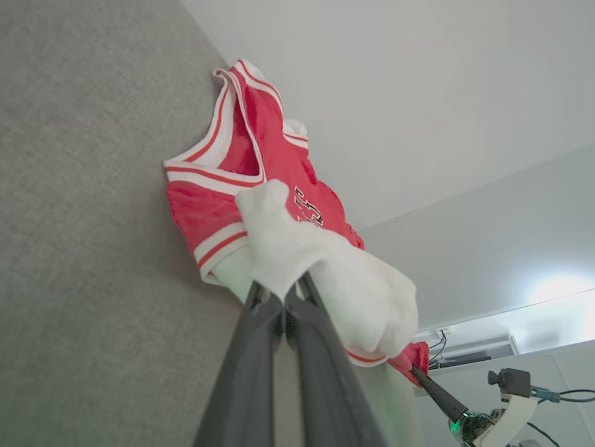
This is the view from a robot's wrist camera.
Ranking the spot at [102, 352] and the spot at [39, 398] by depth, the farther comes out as the spot at [102, 352].
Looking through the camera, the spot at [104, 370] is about 126 millimetres away.
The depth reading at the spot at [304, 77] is 558 millimetres.
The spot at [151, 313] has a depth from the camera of 150 millimetres.
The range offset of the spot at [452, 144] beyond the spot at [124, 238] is 525 millimetres.
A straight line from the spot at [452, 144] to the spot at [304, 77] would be 359 millimetres long.
